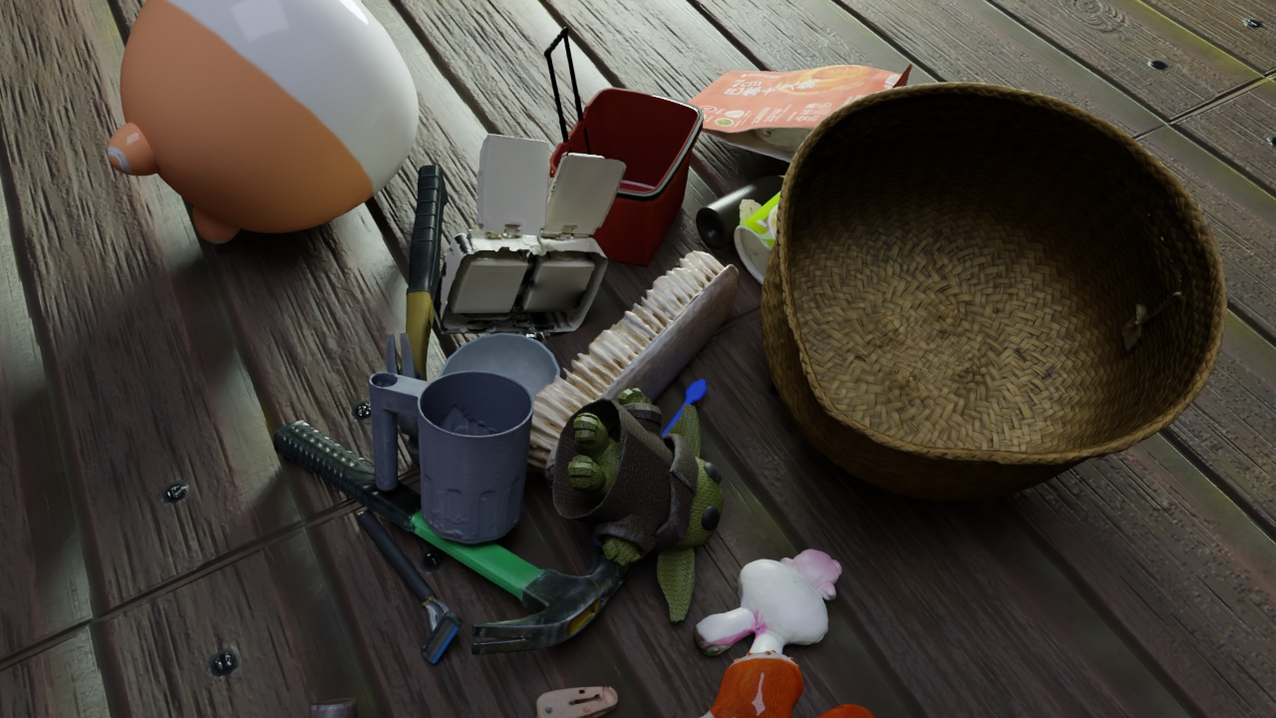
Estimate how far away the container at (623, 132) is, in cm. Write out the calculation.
Opposite edges: (564, 27), (646, 264)
True span across the line of sight ≈ 24.0 cm
Span in pixels = sqrt((646 - 564)^2 + (264 - 27)^2) = 251 px
Focal length ≈ 910 px
Depth = focal length * true span / span in pixels = 910 * 24.0 / 251 = 87.0 cm
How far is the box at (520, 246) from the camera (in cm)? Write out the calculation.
Opposite edges: (546, 142), (498, 332)
True span across the line of sight ≈ 17.0 cm
Span in pixels = sqrt((546 - 498)^2 + (332 - 142)^2) = 196 px
Depth = focal length * true span / span in pixels = 910 * 17.0 / 196 = 78.9 cm
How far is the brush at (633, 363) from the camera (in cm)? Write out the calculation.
Opposite edges: (527, 461), (733, 266)
True span across the line of sight ≈ 24.5 cm
Span in pixels = sqrt((733 - 527)^2 + (461 - 266)^2) = 284 px
Depth = focal length * true span / span in pixels = 910 * 24.5 / 284 = 78.5 cm
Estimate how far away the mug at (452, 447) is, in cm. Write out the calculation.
Opposite edges: (465, 371), (465, 544)
True span across the line of sight ≈ 13.0 cm
Span in pixels = 544 - 371 = 173 px
Depth = focal length * true span / span in pixels = 910 * 13.0 / 173 = 68.4 cm
